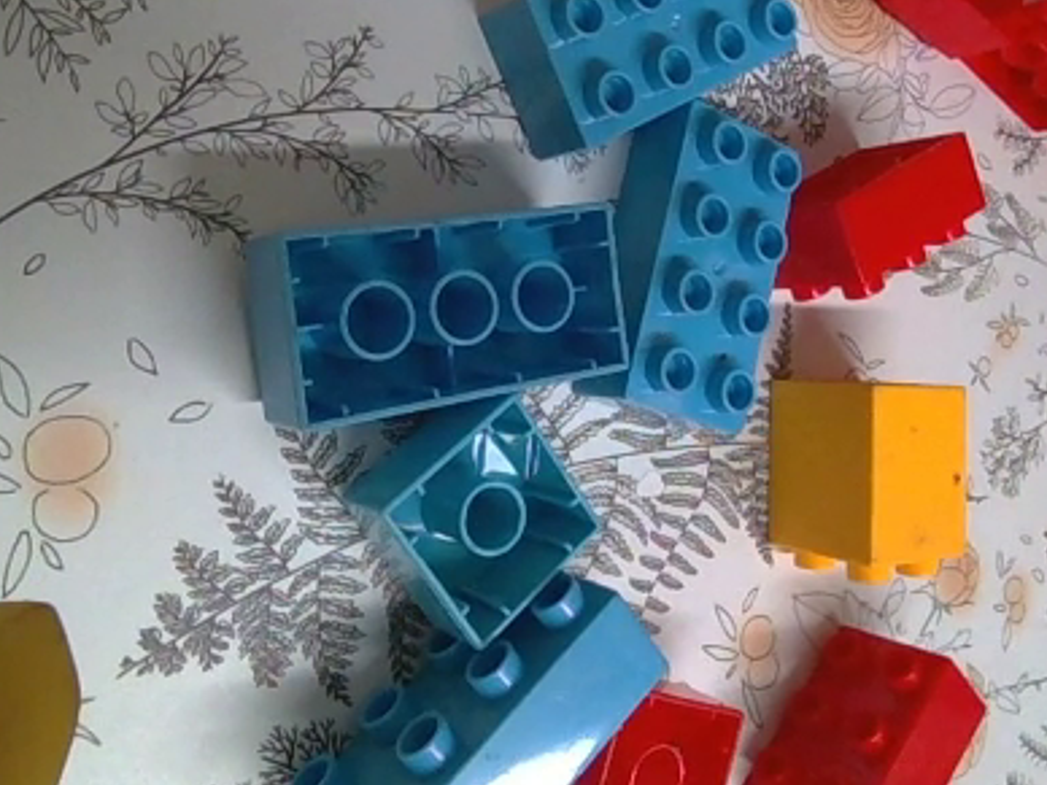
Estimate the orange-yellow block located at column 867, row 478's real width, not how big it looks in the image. 4.3 cm
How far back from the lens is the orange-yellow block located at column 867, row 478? 22.3 cm
